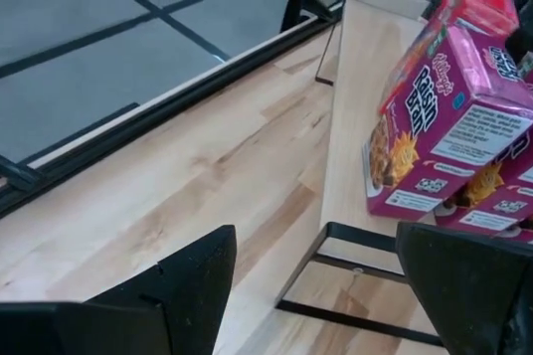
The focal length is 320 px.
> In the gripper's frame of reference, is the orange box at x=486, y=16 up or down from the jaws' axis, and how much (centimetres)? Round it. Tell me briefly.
9 cm up relative to the gripper axis.
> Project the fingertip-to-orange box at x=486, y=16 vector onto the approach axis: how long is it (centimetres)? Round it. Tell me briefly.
Something like 15 cm.
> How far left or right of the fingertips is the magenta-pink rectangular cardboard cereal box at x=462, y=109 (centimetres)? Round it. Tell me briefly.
Something like 8 cm to the right.
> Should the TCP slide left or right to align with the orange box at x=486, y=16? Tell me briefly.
Confirmed: right.
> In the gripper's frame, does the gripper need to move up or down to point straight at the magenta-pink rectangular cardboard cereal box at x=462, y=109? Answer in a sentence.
Move up.
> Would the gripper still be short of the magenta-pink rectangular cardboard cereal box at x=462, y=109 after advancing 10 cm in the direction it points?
no
